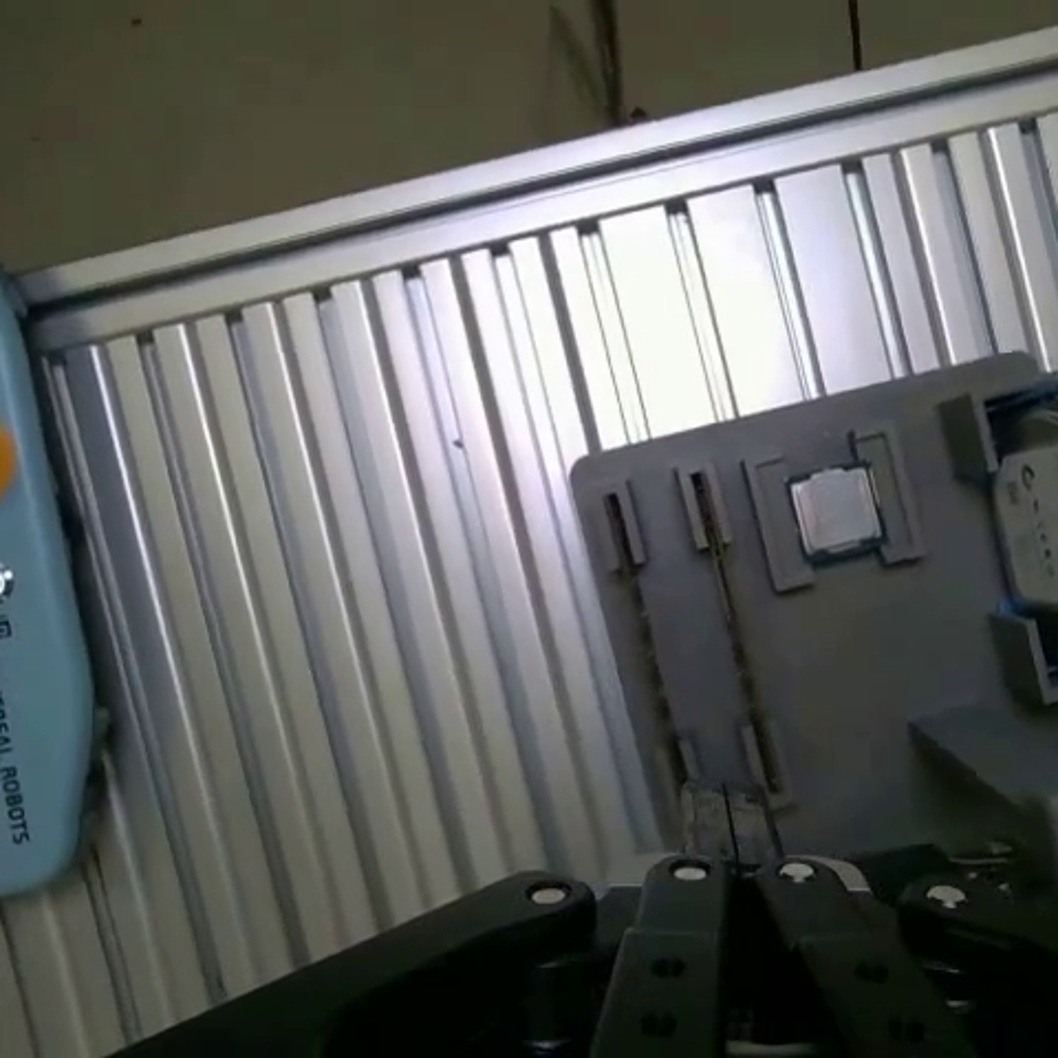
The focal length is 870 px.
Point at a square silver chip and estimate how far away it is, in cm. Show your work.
Position in the image: (838, 508)
Edges: (827, 471), (846, 552)
Span in the image = √((846 - 827)² + (552 - 471)²) = 83 px
Actual span ≈ 3.5 cm
Distance from the camera = focal length · actual span / span in the image = 870 · 3.5 / 83 = 36.7 cm
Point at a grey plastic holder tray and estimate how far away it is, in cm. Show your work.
Position in the image: (862, 651)
Edges: (635, 725), (1028, 626)
Span in the image = √((1028 - 635)² + (725 - 626)²) = 405 px
Actual span ≈ 16.5 cm
Distance from the camera = focal length · actual span / span in the image = 870 · 16.5 / 405 = 35.4 cm
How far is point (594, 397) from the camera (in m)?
0.377
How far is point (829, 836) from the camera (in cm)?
37.2
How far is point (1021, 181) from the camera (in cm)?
37.7
